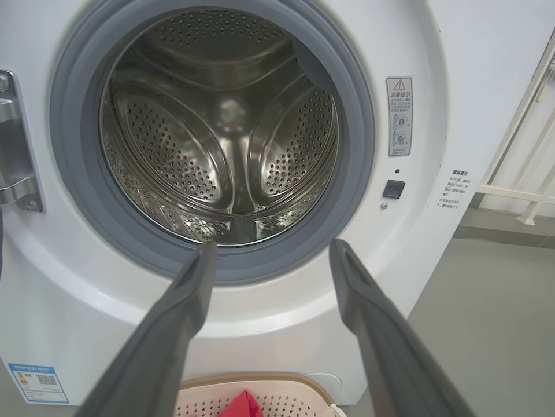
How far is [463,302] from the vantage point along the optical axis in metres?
0.93

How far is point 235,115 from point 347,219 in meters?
0.40

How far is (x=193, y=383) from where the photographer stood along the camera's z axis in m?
0.41

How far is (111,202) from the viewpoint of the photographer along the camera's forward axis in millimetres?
339

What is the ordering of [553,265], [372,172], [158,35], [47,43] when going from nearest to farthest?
1. [47,43]
2. [372,172]
3. [158,35]
4. [553,265]

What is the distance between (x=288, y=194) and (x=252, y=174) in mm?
103

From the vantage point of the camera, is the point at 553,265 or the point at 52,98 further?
the point at 553,265

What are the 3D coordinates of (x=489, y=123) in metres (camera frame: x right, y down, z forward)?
(0.225, -0.090, 0.298)

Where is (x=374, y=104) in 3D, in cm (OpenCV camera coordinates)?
(10.1, -10.7, 29.6)

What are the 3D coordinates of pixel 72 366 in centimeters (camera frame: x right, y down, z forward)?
(-30.9, 23.8, 39.5)

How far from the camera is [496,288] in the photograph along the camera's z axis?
103.1 centimetres

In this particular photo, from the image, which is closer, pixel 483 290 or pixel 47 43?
pixel 47 43

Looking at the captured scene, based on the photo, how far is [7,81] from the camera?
0.24 m

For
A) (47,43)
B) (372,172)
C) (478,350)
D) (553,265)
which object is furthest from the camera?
(553,265)

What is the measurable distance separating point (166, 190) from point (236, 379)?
45.2 centimetres

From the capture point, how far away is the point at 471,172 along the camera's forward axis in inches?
12.67

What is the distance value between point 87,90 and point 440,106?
0.35 metres

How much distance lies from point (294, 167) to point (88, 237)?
459mm

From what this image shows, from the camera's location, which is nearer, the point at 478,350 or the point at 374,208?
the point at 374,208

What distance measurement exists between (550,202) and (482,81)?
5.391ft

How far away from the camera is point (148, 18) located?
0.789ft

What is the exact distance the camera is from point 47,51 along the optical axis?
24.1 centimetres

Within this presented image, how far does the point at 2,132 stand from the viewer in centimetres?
25.1
